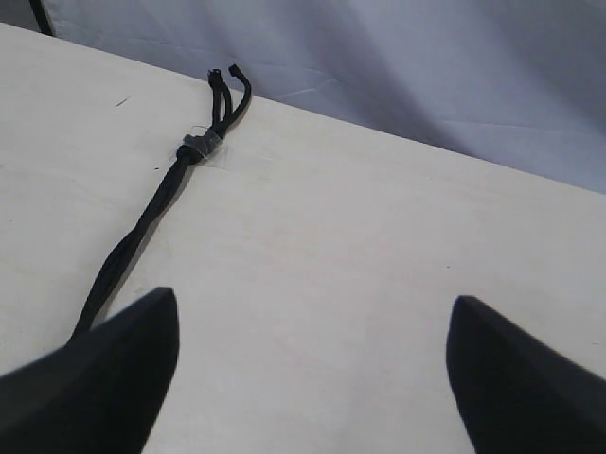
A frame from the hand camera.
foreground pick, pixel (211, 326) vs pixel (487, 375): Pixel (487, 375)
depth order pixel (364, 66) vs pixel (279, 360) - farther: Pixel (364, 66)
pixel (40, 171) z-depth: 456 mm
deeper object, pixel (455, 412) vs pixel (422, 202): Pixel (422, 202)
